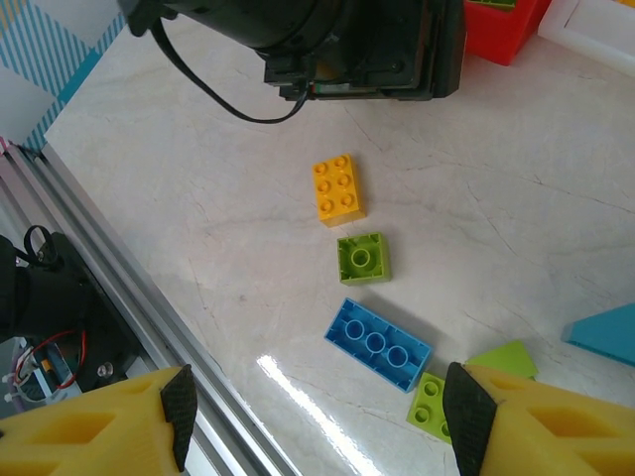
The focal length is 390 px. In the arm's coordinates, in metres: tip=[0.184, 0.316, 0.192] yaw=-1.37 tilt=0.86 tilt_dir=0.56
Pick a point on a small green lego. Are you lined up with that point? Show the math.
Small green lego: pixel (362, 253)
Going straight down, the gripper lands at: (419, 378)
Offset right in the picture ≈ -0.032 m
Offset up in the picture ≈ 0.084 m
Picture right, in the arm's axes = (cos(yaw), sin(yaw)) = (cos(-1.37), sin(-1.37)) = (0.199, -0.980)
Picture up, in the arm's axes = (-sin(yaw), cos(yaw)) = (0.980, 0.199)
Move = offset right * picture right + offset up * picture up = -0.032 * (0.199, -0.980) + 0.084 * (0.980, 0.199) = (0.076, 0.048) m
Target = tip + move = (0.184, 0.316) + (0.076, 0.048) = (0.260, 0.364) m
Length of the move = sqrt(0.076^2 + 0.048^2) = 0.090 m
Lined up (within 0.02 m)? 0.090 >= 0.02, so no
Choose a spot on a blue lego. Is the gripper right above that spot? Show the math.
Blue lego: pixel (387, 349)
Going straight down, the gripper lands at: (419, 378)
Offset right in the picture ≈ -0.020 m
Offset up in the picture ≈ 0.018 m
Picture right, in the arm's axes = (cos(yaw), sin(yaw)) = (cos(-1.37), sin(-1.37)) = (0.199, -0.980)
Picture up, in the arm's axes = (-sin(yaw), cos(yaw)) = (0.980, 0.199)
Move = offset right * picture right + offset up * picture up = -0.020 * (0.199, -0.980) + 0.018 * (0.980, 0.199) = (0.014, 0.023) m
Target = tip + move = (0.184, 0.316) + (0.014, 0.023) = (0.198, 0.339) m
Length of the move = sqrt(0.014^2 + 0.023^2) = 0.027 m
Lined up (within 0.02 m)? 0.027 >= 0.02, so no
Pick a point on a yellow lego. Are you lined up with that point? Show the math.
Yellow lego: pixel (338, 198)
Going straight down, the gripper lands at: (419, 378)
Offset right in the picture ≈ -0.047 m
Offset up in the picture ≈ 0.127 m
Picture right, in the arm's axes = (cos(yaw), sin(yaw)) = (cos(-1.37), sin(-1.37)) = (0.199, -0.980)
Picture up, in the arm's axes = (-sin(yaw), cos(yaw)) = (0.980, 0.199)
Move = offset right * picture right + offset up * picture up = -0.047 * (0.199, -0.980) + 0.127 * (0.980, 0.199) = (0.115, 0.071) m
Target = tip + move = (0.184, 0.316) + (0.115, 0.071) = (0.299, 0.387) m
Length of the move = sqrt(0.115^2 + 0.071^2) = 0.135 m
Lined up (within 0.02 m)? 0.135 >= 0.02, so no
